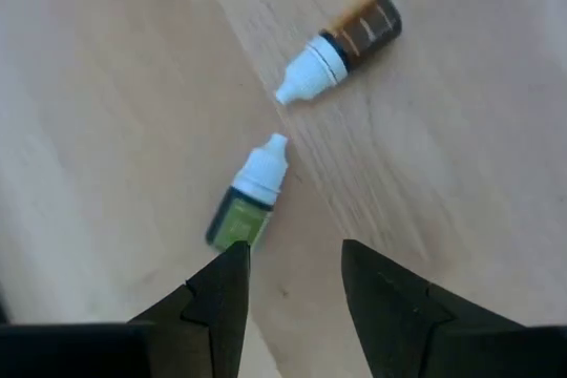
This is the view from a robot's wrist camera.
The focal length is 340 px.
Q1. Is 20 cm more than the distance from the fingertips to the brown-label bottle at (365, 27)? Answer in JSON.
A1. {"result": true}

Q2. Robot, is the white cap at (257, 180) under 6 cm from your finger tips? Answer in JSON.
A2. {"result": true}

